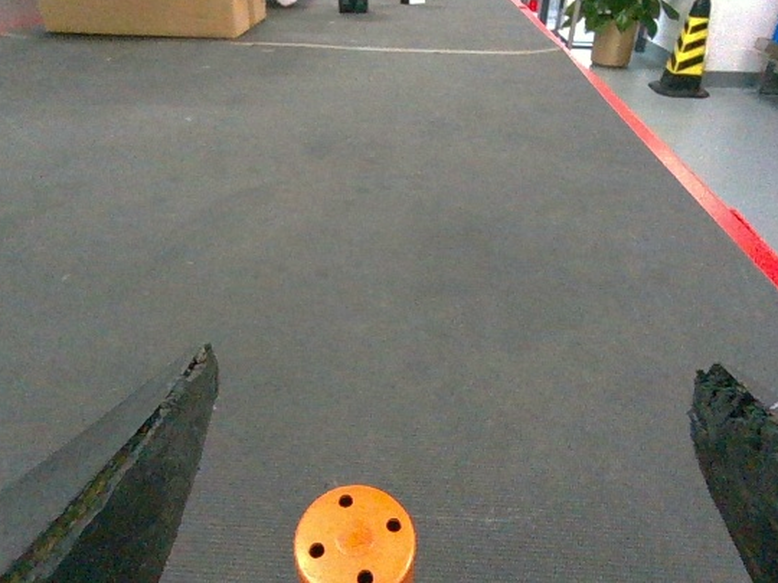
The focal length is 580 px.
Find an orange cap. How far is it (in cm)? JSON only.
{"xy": [355, 537], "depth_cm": 21.7}
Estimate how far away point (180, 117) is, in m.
0.873
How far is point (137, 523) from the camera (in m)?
0.073
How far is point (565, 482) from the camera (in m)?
0.329
